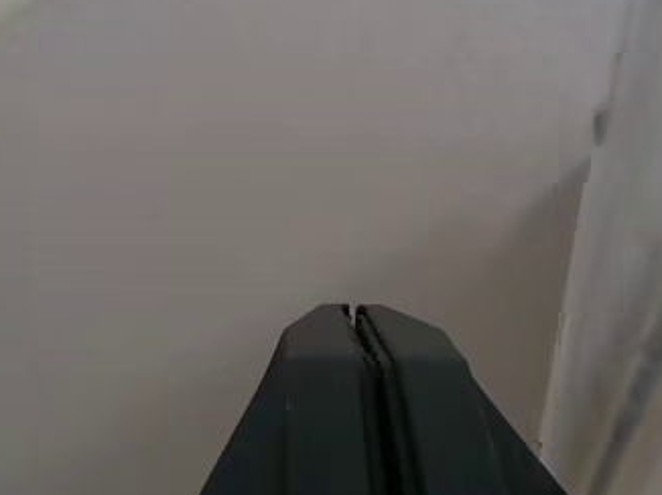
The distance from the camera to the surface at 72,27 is 0.209 m.
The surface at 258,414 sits 0.070 m from the camera.
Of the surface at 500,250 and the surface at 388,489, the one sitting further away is the surface at 500,250.
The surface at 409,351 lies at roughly 0.076 m from the camera.
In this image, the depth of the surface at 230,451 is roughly 0.067 m.
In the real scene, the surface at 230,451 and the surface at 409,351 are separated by 0.020 m, point to point.
